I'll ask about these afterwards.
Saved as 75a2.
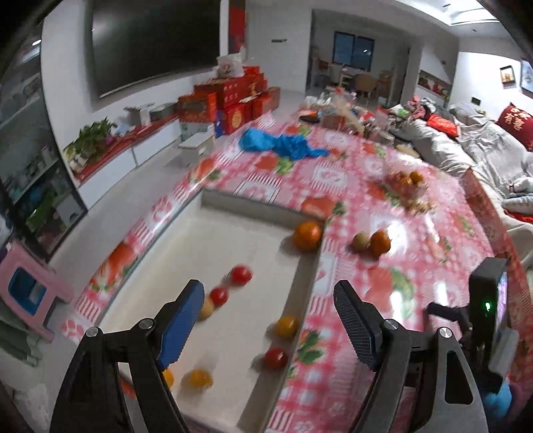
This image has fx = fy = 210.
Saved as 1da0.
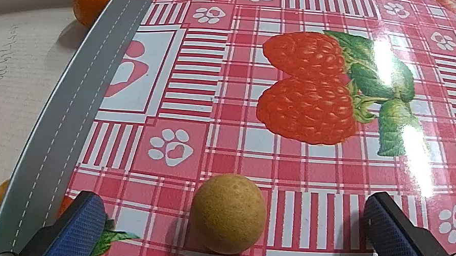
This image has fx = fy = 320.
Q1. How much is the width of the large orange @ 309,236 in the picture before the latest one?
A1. 3.8 cm

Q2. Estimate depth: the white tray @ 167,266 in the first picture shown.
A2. 25.5 cm

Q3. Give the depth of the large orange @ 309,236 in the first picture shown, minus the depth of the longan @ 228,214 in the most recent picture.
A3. 17.6 cm

